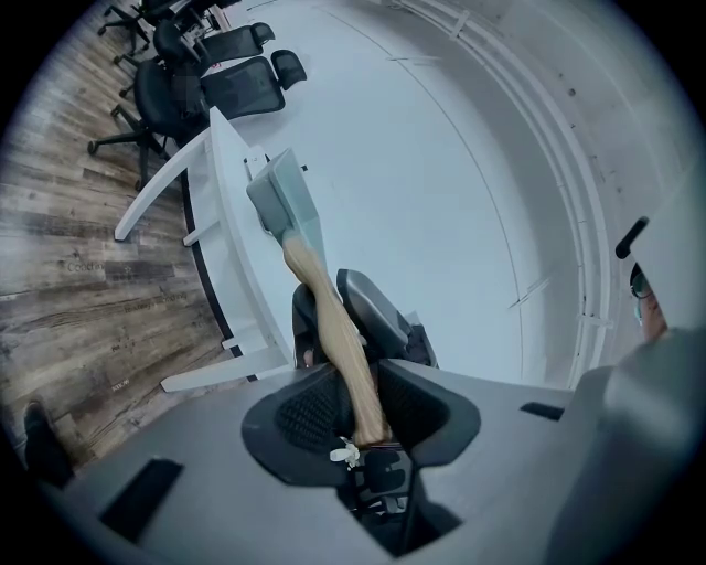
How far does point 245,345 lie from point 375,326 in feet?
4.071

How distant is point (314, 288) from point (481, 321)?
1408 millimetres

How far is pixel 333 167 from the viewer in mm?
947

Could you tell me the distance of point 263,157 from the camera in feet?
1.548

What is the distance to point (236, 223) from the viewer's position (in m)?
0.346

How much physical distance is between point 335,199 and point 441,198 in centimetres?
71.1

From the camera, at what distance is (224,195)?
0.336 metres

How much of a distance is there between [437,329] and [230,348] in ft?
4.817

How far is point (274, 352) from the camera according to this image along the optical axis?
43.0 centimetres

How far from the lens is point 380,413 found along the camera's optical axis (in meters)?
0.092

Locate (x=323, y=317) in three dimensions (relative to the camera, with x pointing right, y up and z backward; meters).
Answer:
(-0.020, -0.023, -0.106)

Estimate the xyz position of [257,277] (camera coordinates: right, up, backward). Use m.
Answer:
(-0.231, 0.009, -0.367)

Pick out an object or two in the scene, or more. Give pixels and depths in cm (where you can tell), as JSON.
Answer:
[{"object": "handle", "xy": [330, 321], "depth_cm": 10.5}, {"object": "pan", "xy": [286, 199]}]

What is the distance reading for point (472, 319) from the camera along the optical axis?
1.059 meters

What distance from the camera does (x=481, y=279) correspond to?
3.411 feet
